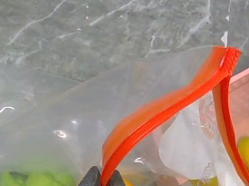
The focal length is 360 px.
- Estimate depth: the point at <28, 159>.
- approx. 364 millimetres
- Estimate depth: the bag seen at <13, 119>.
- approx. 379 millimetres
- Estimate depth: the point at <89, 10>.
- approx. 464 millimetres
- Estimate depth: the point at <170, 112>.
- approx. 127 millimetres
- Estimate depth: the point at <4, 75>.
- approx. 396 millimetres
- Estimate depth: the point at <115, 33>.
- approx. 464 millimetres
